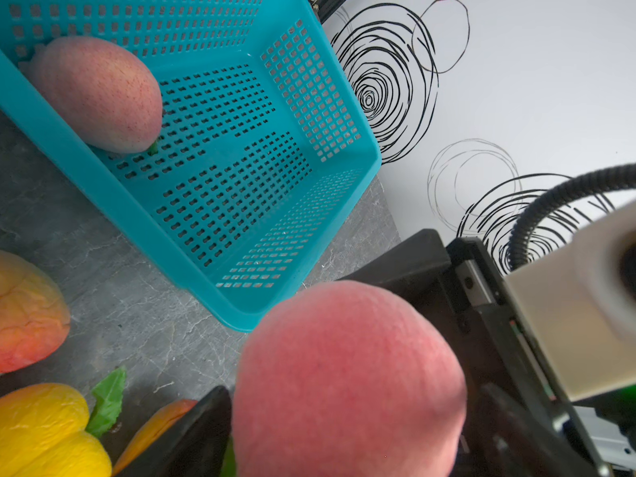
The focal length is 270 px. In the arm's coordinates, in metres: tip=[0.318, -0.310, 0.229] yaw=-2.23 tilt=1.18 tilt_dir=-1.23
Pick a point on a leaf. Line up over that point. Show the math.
Leaf: at (107, 392)
Spot straight below the gripper: (137, 384)
Error right in the image ≈ -0.030 m
Error up in the image ≈ -0.003 m
Image right, in the arm's axes = (cos(yaw), sin(yaw)) = (cos(-2.23), sin(-2.23)) = (-0.612, -0.790)
Image up, in the arm's axes = (-sin(yaw), cos(yaw)) = (0.790, -0.612)
Move = error right · image right + error up · image up = -0.030 · (-0.612, -0.790) + (-0.003) · (0.790, -0.612) = (0.016, 0.026) m
New position = tip + move = (0.318, -0.310) + (0.016, 0.026) = (0.334, -0.284) m
Length of the move = √(0.016² + 0.026²) = 0.031 m
Lined up before moving (within 0.02 m)? 0.031 ≥ 0.02, so no
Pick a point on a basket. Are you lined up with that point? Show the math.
Basket: at (233, 208)
Spot straight below the gripper: (137, 384)
Error right in the image ≈ 0.047 m
Error up in the image ≈ 0.174 m
Image right, in the arm's axes = (cos(yaw), sin(yaw)) = (cos(-2.23), sin(-2.23)) = (-0.612, -0.790)
Image up, in the arm's axes = (-sin(yaw), cos(yaw)) = (0.790, -0.612)
Move = error right · image right + error up · image up = 0.047 · (-0.612, -0.790) + 0.174 · (0.790, -0.612) = (0.109, -0.144) m
New position = tip + move = (0.318, -0.310) + (0.109, -0.144) = (0.427, -0.454) m
Length of the move = √(0.109² + (-0.144)²) = 0.181 m
Lined up (within 0.02 m)? 0.181 ≥ 0.02, so no
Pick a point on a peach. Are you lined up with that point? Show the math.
Peach: at (348, 407)
Spot straight below the gripper: (137, 384)
Error right in the image ≈ -0.026 m, after correcting for the viewing angle (in raw pixels, the point is right of the landing spot)
Error up in the image ≈ 0.000 m
Image right, in the arm's axes = (cos(yaw), sin(yaw)) = (cos(-2.23), sin(-2.23)) = (-0.612, -0.790)
Image up, in the arm's axes = (-sin(yaw), cos(yaw)) = (0.790, -0.612)
Move = error right · image right + error up · image up = -0.026 · (-0.612, -0.790) + 0.000 · (0.790, -0.612) = (0.016, 0.021) m
New position = tip + move = (0.318, -0.310) + (0.016, 0.021) = (0.334, -0.289) m
Length of the move = √(0.016² + 0.021²) = 0.026 m
Lined up (within 0.02 m)? 0.026 ≥ 0.02, so no
